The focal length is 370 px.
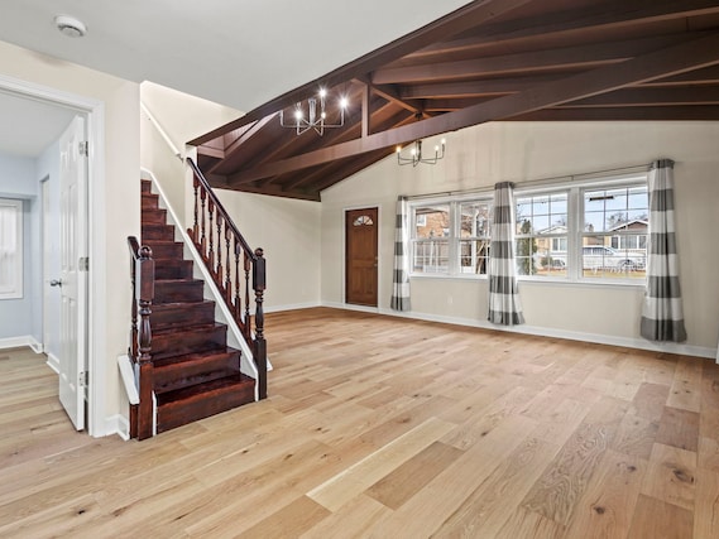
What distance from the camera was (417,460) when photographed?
207 centimetres

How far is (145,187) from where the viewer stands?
4356 millimetres

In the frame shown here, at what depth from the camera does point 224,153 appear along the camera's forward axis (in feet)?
18.7

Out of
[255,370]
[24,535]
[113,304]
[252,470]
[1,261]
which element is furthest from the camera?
[1,261]

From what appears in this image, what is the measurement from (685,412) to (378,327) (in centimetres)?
361

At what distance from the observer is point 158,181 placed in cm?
447

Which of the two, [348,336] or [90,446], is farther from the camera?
[348,336]

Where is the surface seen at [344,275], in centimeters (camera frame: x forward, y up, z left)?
(776, -13, 33)

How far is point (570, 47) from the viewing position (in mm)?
3223

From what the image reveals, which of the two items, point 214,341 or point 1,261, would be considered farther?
point 1,261

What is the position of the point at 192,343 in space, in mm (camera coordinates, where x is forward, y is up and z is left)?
(2924, -595, 1334)

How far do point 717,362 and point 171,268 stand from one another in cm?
558

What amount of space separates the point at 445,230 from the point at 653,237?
2791 mm

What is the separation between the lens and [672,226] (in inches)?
170

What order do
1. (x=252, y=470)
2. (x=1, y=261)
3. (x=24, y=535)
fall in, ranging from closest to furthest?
(x=24, y=535), (x=252, y=470), (x=1, y=261)

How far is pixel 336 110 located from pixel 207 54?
3633 millimetres

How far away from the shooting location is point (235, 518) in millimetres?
1569

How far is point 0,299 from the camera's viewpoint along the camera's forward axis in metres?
4.12

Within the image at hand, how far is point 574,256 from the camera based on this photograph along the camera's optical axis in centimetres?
514

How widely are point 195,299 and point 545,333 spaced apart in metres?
4.57

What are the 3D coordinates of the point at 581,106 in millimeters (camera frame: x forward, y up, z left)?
(4279, 1808, -2457)

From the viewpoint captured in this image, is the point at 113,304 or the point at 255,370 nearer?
the point at 113,304

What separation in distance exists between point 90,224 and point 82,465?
1371mm
